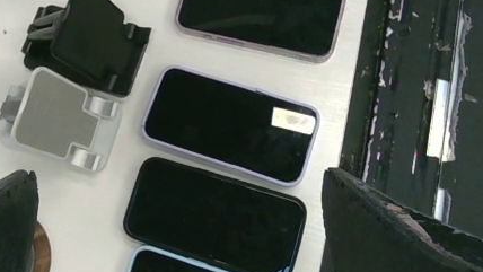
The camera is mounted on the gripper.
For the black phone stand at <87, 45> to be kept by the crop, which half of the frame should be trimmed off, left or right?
right

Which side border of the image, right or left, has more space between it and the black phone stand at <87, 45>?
right

